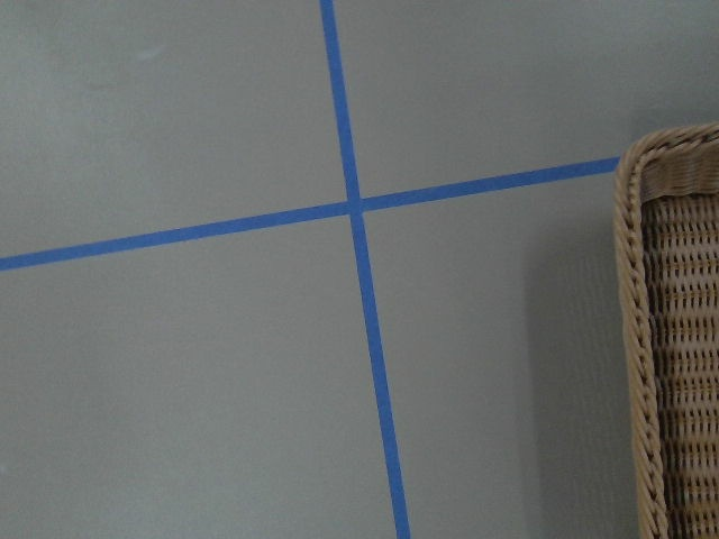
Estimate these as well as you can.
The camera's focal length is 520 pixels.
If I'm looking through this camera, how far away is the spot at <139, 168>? 41.1 centimetres
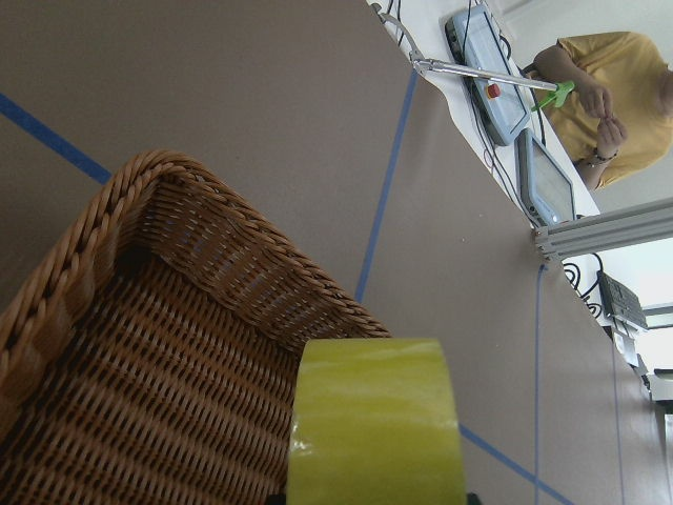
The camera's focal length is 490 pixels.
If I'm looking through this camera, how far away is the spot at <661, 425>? 111.8 centimetres
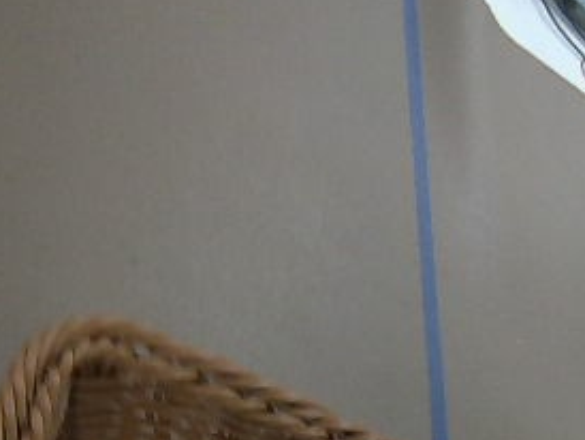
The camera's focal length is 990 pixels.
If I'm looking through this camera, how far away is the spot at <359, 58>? 58.0 centimetres
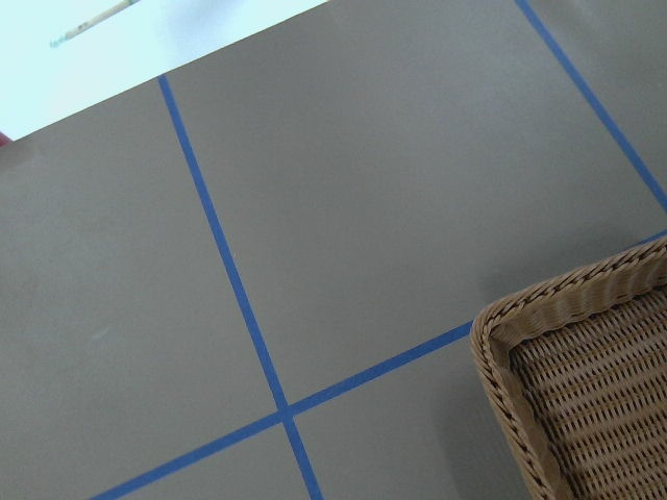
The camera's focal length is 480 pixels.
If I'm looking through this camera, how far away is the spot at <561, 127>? 49.2 centimetres
